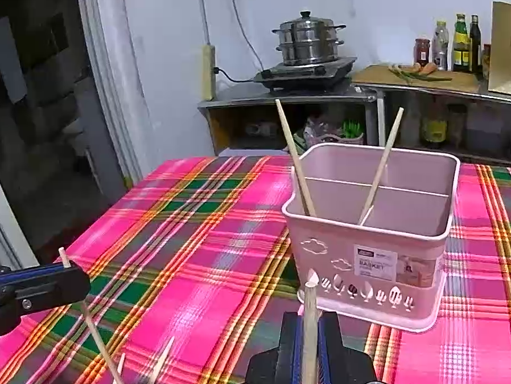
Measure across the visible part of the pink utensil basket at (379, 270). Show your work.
Actual size: about 13.5 cm
Edge pixels: (287, 225), (445, 244)
Apparent size = sqrt((445 - 287)^2 + (244 - 225)^2) = 159 px
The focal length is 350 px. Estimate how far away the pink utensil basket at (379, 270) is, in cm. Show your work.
Distance from the camera = focal length * actual size / apparent size = 350 * 13.5 / 159 = 29.7 cm
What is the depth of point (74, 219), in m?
2.138
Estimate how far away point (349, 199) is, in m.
0.319
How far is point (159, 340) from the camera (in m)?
0.335
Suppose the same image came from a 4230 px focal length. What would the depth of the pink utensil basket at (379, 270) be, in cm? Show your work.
Distance from the camera = focal length * actual size / apparent size = 4230 * 13.5 / 159 = 359.2 cm
